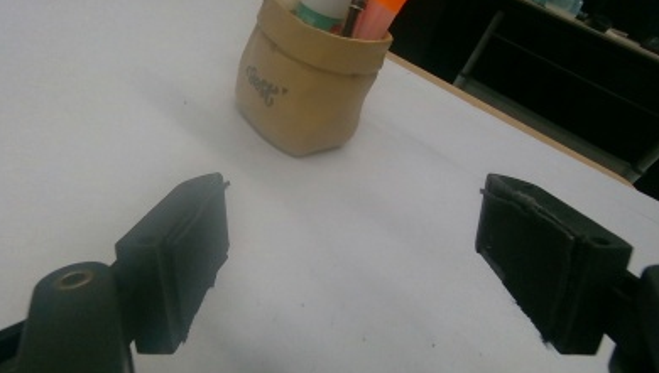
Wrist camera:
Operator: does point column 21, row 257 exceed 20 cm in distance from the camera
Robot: nope
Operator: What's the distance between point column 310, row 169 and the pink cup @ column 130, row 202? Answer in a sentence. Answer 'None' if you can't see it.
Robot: None
